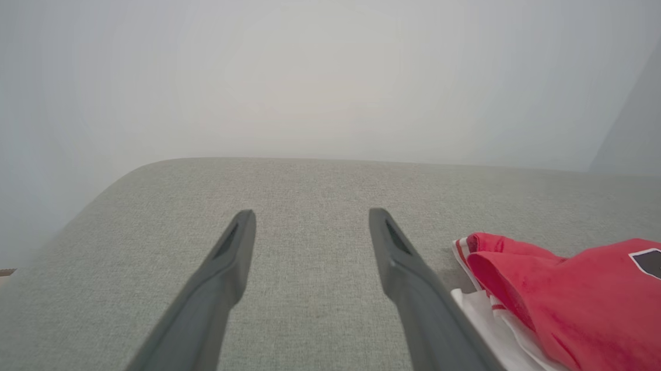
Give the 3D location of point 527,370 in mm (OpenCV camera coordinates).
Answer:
(131, 124, 198)

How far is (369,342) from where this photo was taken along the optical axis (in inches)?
8.44

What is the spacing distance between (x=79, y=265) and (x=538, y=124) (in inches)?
33.12

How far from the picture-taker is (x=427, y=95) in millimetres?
597

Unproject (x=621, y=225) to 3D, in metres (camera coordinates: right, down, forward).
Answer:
(0.348, 0.048, 0.348)

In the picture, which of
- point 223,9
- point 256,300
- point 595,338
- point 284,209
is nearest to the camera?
point 595,338

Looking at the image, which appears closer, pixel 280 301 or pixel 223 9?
pixel 280 301

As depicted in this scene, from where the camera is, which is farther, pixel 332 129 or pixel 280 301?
pixel 332 129

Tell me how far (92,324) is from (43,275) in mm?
104

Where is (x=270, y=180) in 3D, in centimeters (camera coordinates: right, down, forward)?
(-8.5, -0.7, 40.2)

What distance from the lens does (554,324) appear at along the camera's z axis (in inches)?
7.60

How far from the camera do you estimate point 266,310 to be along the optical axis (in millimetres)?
230

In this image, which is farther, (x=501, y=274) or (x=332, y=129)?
(x=332, y=129)

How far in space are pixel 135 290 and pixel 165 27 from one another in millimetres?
468

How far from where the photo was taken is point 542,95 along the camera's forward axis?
0.620 meters

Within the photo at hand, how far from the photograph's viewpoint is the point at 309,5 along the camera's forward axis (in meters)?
0.486

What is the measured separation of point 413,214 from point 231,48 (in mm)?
441

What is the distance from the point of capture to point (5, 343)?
200mm

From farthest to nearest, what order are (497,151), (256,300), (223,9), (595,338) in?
(497,151) > (223,9) > (256,300) > (595,338)

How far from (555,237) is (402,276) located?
326 millimetres

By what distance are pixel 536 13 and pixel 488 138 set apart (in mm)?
257

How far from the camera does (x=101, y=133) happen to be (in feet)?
1.890

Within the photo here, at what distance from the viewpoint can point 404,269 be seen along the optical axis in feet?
0.260
